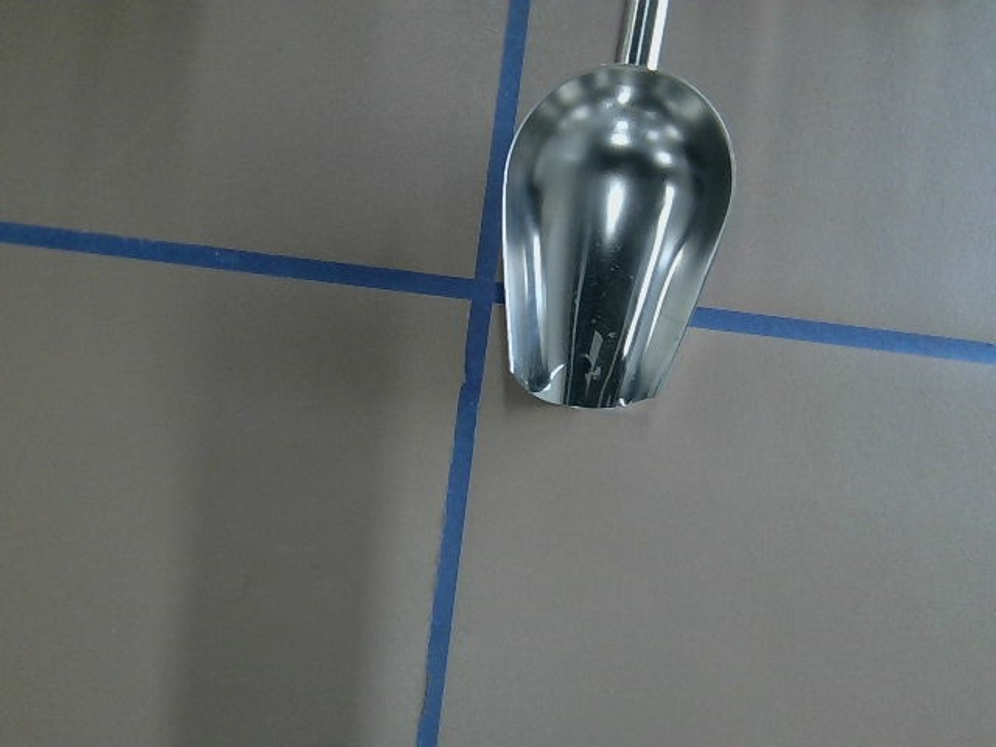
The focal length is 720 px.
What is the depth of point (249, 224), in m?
0.34
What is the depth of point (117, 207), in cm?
33.7
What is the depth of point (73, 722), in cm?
33.5
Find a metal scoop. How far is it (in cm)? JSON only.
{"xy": [620, 162], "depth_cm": 30.4}
